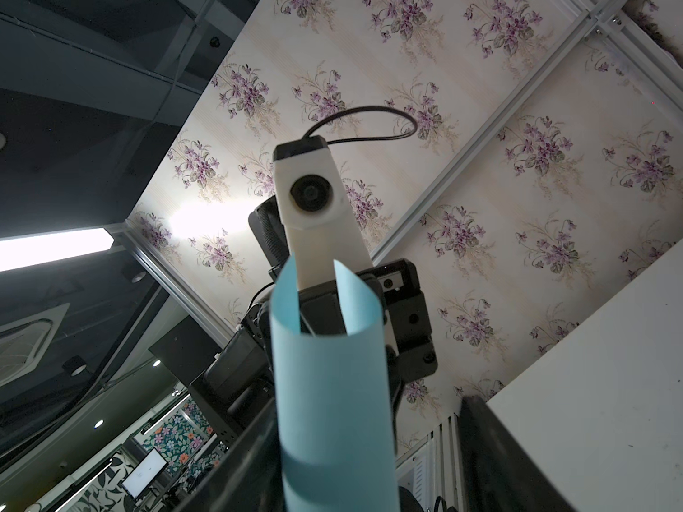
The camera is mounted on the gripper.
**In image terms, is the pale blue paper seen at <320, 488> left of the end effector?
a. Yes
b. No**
a. Yes

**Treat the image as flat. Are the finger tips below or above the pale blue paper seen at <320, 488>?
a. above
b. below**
a. above

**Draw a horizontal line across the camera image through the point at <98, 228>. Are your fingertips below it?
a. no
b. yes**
b. yes

